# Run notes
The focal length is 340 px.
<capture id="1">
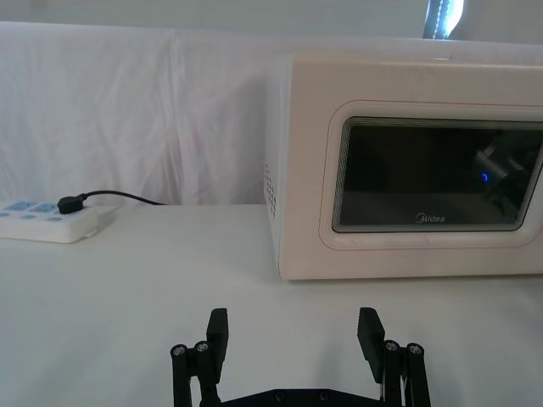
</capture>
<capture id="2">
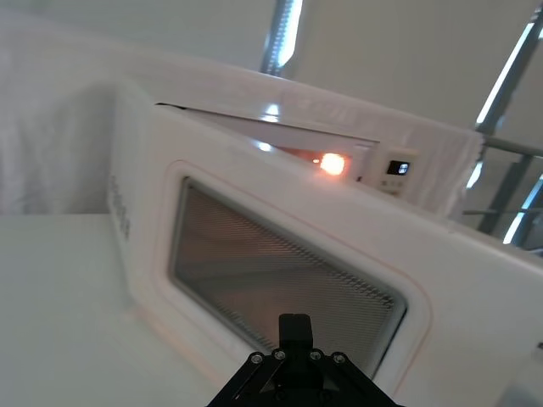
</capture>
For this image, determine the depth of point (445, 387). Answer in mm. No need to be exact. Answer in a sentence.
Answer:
Along the camera's viewing axis, point (445, 387) is 223mm out.
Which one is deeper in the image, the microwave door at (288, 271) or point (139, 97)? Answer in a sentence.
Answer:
Ranking point (139, 97) and the microwave door at (288, 271) by depth, the farther comes out as point (139, 97).
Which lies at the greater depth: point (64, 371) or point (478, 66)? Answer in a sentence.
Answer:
When point (64, 371) and point (478, 66) are compared by camera distance, the farther is point (478, 66).
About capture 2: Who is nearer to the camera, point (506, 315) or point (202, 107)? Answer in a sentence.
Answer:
Of point (506, 315) and point (202, 107), the shallower in depth is point (506, 315).
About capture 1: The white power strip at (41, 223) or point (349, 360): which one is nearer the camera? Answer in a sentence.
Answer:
The nearer to the camera, of the white power strip at (41, 223) and point (349, 360), is point (349, 360).
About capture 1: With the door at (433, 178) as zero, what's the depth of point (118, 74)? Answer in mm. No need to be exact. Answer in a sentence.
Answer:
Compared with the door at (433, 178), point (118, 74) is farther from the lens by 239mm.
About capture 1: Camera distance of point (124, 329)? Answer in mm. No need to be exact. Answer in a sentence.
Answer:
Point (124, 329) is at a depth of 320mm.
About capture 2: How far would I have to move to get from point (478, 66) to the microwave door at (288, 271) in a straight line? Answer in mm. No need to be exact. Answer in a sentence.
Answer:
The distance of point (478, 66) from the microwave door at (288, 271) is about 1654mm.
